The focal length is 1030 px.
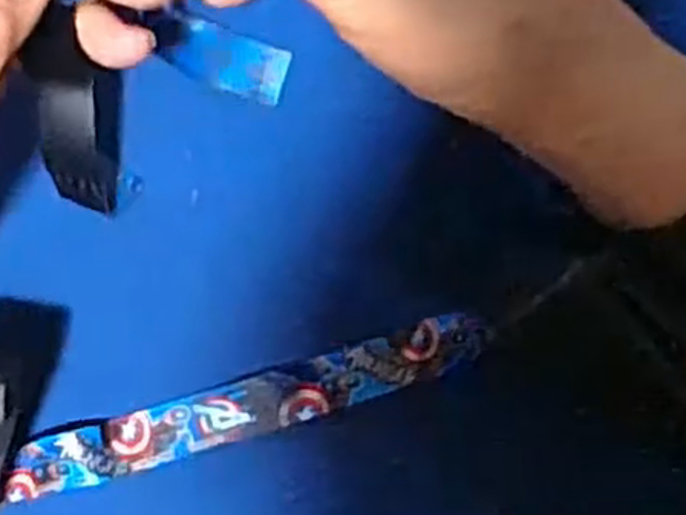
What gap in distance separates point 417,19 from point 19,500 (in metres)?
0.21

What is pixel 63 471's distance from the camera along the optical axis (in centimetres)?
34.7

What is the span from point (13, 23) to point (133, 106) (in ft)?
0.34

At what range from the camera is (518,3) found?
0.848ft

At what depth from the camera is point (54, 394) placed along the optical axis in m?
0.35

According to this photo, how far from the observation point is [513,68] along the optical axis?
0.27 m

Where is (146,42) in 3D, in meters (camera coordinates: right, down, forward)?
(-0.057, -0.063, 0.298)

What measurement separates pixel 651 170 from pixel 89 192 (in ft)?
0.59

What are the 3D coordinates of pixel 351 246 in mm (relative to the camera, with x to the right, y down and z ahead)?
(3, -4, 372)

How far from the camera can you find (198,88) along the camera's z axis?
1.189ft

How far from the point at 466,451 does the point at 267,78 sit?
151mm

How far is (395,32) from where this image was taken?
0.26m

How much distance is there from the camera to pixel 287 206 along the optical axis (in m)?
0.37

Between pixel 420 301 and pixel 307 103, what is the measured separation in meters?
0.08

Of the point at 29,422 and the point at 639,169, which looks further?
the point at 29,422

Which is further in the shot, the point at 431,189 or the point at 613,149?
the point at 431,189

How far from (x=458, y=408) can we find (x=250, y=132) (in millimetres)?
124

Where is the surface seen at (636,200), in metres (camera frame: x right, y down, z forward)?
(0.082, -0.016, 0.295)

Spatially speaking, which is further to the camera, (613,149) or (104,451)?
(104,451)

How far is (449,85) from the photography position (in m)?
0.27

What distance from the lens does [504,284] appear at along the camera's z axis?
363 millimetres
